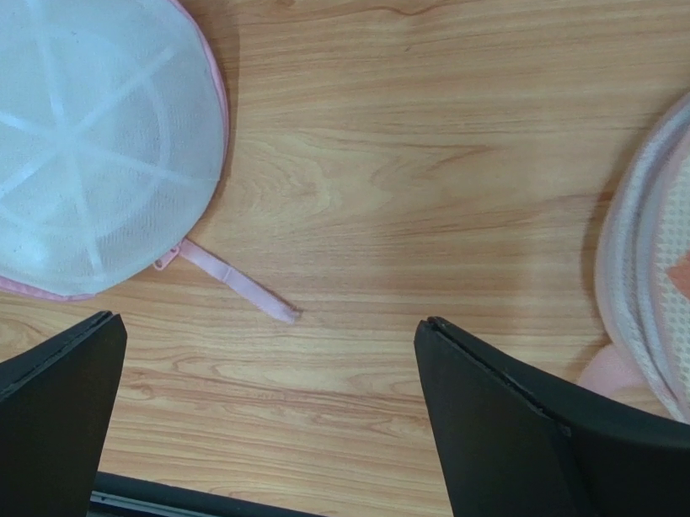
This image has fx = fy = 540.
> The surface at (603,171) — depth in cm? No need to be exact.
24
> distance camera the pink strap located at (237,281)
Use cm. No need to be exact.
28
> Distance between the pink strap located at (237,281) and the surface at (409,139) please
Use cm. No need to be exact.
11
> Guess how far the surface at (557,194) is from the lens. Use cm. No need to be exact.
24
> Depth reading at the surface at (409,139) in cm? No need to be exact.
25
